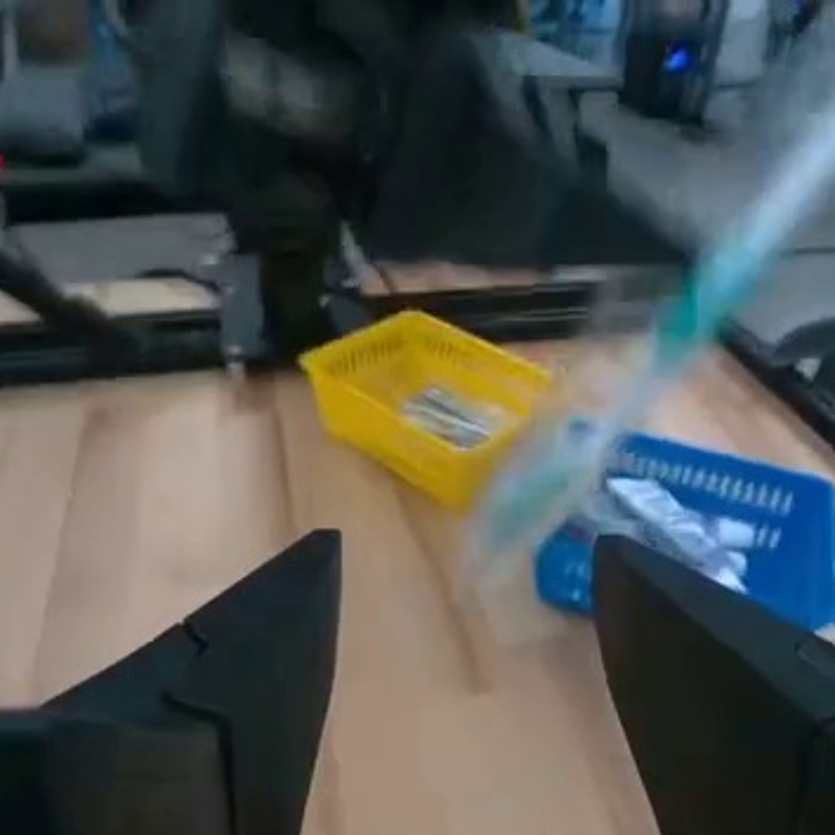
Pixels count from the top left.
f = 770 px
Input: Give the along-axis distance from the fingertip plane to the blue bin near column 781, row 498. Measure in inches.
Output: 11.7
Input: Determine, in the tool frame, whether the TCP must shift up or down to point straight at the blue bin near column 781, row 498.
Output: down
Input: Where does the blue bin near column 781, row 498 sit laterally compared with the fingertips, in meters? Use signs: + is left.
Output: -0.199
